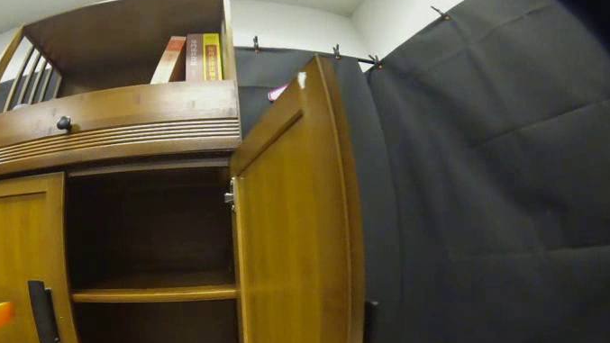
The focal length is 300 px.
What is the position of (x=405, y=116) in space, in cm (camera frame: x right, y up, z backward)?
(39.9, 25.5, -107.5)

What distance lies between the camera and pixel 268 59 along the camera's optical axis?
117.3 centimetres

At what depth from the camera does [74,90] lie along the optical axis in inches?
28.41

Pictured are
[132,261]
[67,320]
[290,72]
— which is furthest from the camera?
[290,72]

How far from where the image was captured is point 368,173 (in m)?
1.045

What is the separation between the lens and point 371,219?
992 millimetres

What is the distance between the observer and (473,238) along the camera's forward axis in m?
0.744

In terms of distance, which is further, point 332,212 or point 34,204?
point 34,204

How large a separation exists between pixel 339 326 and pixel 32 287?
40.9 cm

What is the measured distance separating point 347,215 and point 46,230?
0.425 meters

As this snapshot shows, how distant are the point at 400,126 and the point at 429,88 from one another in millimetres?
216

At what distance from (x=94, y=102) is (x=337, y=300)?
18.75 inches

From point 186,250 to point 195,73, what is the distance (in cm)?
52.3

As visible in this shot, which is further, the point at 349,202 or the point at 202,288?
the point at 202,288

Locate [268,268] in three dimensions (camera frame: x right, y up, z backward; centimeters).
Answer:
(-3.4, -11.1, -27.3)

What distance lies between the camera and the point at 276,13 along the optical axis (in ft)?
5.201

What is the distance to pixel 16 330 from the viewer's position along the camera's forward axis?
211 mm

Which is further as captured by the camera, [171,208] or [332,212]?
[171,208]

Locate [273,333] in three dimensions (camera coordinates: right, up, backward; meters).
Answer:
(-0.024, -0.188, -0.252)

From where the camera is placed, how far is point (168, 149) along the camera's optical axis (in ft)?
1.253

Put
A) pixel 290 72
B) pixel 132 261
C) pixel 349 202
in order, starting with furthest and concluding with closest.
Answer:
pixel 290 72 → pixel 132 261 → pixel 349 202

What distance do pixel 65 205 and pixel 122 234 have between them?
1.240 feet

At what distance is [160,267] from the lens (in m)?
0.654
